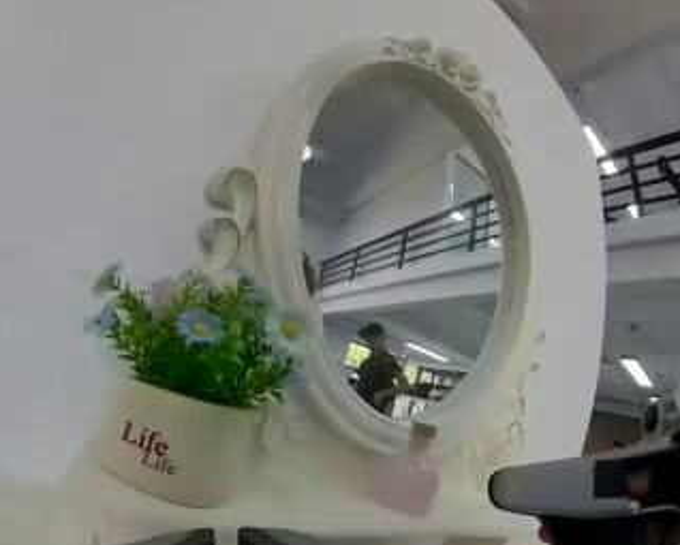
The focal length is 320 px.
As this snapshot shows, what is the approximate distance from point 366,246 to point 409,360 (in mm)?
167

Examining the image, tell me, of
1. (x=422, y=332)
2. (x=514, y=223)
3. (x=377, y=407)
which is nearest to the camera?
(x=377, y=407)

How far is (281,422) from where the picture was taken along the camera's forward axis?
331mm

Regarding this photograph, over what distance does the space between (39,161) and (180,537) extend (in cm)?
42.1

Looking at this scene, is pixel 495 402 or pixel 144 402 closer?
pixel 144 402

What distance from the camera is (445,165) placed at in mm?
585

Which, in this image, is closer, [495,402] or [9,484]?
[9,484]

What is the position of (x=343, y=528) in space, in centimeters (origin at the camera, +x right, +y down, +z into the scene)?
(1.7, 21.1, 22.2)

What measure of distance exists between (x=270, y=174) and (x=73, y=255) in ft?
0.78

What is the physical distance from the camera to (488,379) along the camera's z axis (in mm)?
524

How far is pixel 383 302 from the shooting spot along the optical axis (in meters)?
0.45

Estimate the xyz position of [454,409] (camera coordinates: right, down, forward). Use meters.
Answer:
(0.185, 0.197, 0.479)

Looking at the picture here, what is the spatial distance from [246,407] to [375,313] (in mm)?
252

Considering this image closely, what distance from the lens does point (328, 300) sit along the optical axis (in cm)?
40.4

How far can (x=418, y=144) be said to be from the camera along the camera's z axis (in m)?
0.56

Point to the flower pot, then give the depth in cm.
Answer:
(180, 452), 17.1 cm

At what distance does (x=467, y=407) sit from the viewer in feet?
1.59

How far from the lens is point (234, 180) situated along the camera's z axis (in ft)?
1.14
